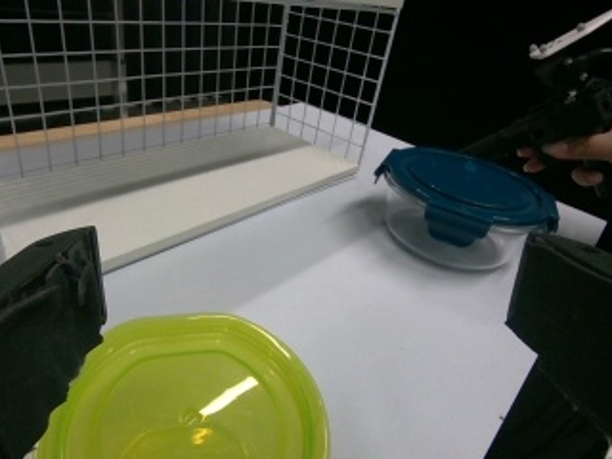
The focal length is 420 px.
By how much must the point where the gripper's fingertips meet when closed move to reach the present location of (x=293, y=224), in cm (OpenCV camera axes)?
(-1.2, -1.2, 28.7)

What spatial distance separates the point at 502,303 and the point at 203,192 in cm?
28.1

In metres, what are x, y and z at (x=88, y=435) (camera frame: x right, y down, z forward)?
(-0.081, 0.077, 0.147)

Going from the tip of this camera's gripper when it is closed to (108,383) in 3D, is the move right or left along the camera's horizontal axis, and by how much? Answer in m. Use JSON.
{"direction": "left", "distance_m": 0.080}

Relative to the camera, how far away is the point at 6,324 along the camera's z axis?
0.06 meters

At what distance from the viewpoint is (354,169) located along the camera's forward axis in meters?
0.52

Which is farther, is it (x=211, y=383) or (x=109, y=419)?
(x=211, y=383)

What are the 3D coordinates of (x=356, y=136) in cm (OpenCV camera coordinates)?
(7.8, -14.6, 66.5)

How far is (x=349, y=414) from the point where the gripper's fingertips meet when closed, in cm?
16.0

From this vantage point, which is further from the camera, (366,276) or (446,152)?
(446,152)

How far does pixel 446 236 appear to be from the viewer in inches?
15.55

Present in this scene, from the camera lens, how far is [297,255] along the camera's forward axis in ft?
1.18

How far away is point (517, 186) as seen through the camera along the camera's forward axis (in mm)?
416

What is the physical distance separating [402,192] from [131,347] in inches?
11.11

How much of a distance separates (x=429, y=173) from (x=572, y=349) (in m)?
0.35

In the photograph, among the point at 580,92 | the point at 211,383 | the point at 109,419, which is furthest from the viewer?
the point at 580,92

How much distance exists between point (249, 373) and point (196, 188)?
25.5 centimetres

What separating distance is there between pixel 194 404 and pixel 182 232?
0.618 ft

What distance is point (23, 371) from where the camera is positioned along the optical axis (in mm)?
61

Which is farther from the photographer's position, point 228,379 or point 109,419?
point 228,379

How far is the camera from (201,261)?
0.33 metres

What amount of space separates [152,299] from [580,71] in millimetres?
417

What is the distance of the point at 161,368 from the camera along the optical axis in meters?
0.17

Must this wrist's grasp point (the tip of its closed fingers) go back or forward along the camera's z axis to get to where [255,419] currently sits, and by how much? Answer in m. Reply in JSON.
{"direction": "forward", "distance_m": 0.060}

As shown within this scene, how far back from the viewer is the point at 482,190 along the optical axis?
40.1 centimetres

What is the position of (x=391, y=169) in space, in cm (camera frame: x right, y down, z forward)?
(8.0, -5.8, 40.7)

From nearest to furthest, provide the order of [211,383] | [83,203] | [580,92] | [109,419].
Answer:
[109,419]
[211,383]
[83,203]
[580,92]
